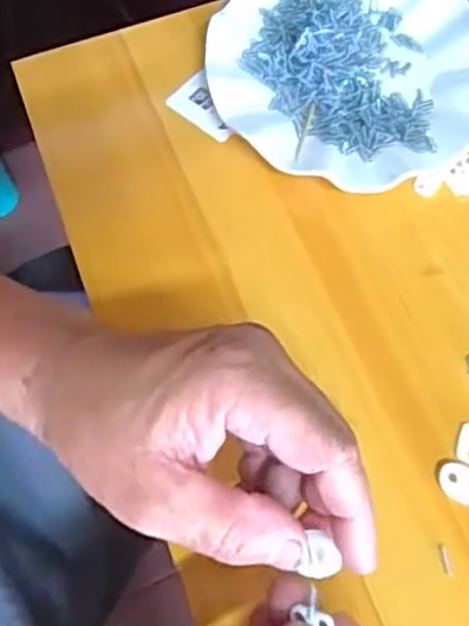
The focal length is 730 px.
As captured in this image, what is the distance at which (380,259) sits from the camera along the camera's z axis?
0.41 metres

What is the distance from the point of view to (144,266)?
1.348 feet

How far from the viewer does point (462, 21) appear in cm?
44.6

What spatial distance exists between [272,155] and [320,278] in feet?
0.25

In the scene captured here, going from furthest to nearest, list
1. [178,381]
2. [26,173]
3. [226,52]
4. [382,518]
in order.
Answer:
1. [26,173]
2. [226,52]
3. [382,518]
4. [178,381]

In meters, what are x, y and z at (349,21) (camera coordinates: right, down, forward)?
(0.076, -0.193, 0.457)

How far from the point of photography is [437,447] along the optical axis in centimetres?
37.8

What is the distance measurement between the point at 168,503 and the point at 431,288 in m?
0.20

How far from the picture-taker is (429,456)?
1.240ft

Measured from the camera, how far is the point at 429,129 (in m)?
0.42

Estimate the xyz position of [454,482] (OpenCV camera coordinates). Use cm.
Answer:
(10.5, 7.9, 35.9)

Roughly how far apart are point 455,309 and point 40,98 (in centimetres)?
28.4

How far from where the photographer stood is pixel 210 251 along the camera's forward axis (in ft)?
1.33

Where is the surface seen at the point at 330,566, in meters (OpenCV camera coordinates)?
(0.035, 0.089, 0.280)

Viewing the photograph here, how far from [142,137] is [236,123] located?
6.5cm

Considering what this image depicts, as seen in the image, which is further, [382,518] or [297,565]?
[382,518]

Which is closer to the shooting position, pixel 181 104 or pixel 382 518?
pixel 382 518

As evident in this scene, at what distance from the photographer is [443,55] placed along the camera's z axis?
0.45m

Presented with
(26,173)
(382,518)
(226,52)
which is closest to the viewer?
(382,518)

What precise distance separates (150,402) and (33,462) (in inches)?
9.68

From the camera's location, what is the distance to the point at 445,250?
0.41 m

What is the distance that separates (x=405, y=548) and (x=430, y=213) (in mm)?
179

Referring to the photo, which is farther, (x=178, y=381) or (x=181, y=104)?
(x=181, y=104)
